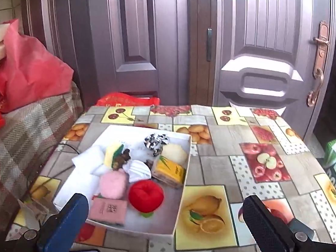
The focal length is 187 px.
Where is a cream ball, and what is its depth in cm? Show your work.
Position in the image: (174, 154)
Edges: (163, 146), (187, 159)
Size in the image = sqrt((187 - 163)^2 + (159 - 146)^2) = 27 px
True size: about 7.1 cm
Depth = focal length * true size / size in the image = 187 * 7.1 / 27 = 49.2 cm
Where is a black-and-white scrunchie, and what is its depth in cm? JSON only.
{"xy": [156, 141], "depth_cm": 51.7}
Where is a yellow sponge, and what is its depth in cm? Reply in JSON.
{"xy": [169, 171], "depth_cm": 39.7}
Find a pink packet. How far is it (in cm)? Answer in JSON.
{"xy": [109, 210], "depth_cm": 33.4}
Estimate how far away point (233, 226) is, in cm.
33.7
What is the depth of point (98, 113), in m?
0.686
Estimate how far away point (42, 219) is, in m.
0.308
